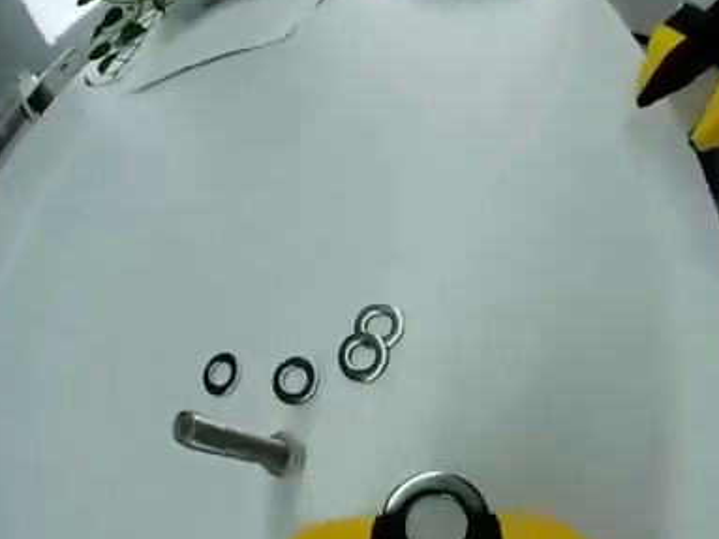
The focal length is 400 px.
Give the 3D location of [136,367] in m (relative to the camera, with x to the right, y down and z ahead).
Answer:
(-0.120, 0.044, 0.181)

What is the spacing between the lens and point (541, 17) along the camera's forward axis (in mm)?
280

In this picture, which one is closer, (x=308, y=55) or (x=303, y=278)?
(x=303, y=278)

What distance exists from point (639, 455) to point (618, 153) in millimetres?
156

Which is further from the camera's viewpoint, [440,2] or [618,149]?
[440,2]

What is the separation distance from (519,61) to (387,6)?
18.5 centimetres

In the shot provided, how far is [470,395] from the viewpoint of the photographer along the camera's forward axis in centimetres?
13.1

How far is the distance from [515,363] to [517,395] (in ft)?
0.040

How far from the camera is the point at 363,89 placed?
25.4 cm

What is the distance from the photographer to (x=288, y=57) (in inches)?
12.64

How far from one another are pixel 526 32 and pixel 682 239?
22.2cm

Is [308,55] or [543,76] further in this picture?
[308,55]

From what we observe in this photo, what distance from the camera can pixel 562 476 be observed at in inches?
4.21

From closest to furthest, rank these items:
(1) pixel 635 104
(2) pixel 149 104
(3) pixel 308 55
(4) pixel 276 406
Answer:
(4) pixel 276 406, (1) pixel 635 104, (3) pixel 308 55, (2) pixel 149 104

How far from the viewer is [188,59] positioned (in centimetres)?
41.4

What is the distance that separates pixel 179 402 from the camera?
6.38 inches

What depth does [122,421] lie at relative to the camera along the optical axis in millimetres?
166

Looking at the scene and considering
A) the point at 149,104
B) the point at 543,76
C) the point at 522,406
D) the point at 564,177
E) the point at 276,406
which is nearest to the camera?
the point at 522,406

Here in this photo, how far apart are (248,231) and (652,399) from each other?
20.1 centimetres

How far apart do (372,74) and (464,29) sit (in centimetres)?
9.9

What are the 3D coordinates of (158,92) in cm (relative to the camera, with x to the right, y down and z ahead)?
(-23.7, -21.1, 38.4)

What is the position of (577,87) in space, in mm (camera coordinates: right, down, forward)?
(133, -127, 212)

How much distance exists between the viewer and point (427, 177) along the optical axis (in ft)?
0.630
